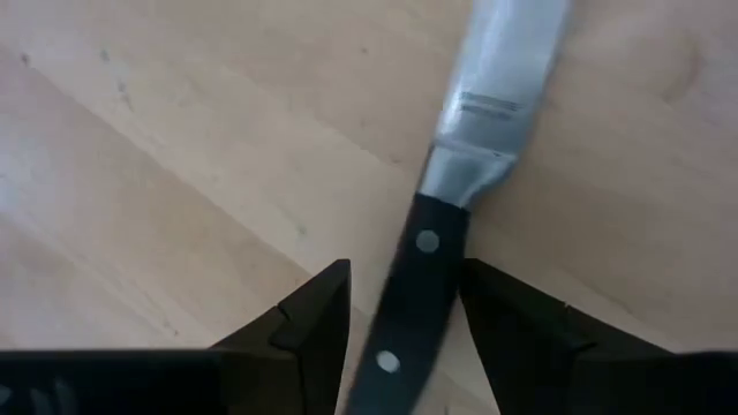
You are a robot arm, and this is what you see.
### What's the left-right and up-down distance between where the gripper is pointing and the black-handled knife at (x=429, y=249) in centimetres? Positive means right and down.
[0.4, -1.4]

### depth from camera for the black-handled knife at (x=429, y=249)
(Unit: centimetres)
9.1

